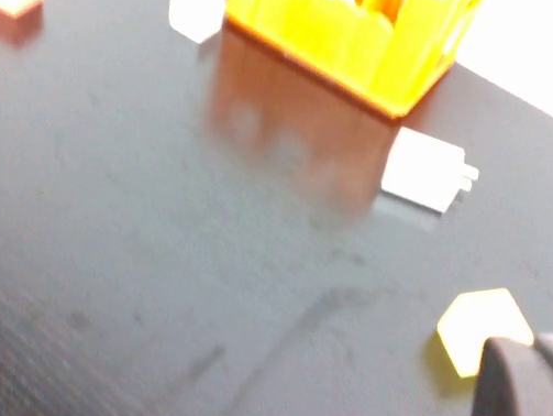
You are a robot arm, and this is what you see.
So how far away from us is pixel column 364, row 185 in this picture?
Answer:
51.9cm
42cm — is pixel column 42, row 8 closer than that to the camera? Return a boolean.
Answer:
false
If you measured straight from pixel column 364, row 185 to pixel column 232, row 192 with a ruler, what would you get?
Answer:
10.8cm
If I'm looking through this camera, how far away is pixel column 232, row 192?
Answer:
47.9cm
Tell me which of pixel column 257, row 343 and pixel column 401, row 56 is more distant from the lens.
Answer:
pixel column 401, row 56
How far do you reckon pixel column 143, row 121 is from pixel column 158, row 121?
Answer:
1.2cm
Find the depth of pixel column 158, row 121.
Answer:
50.6cm
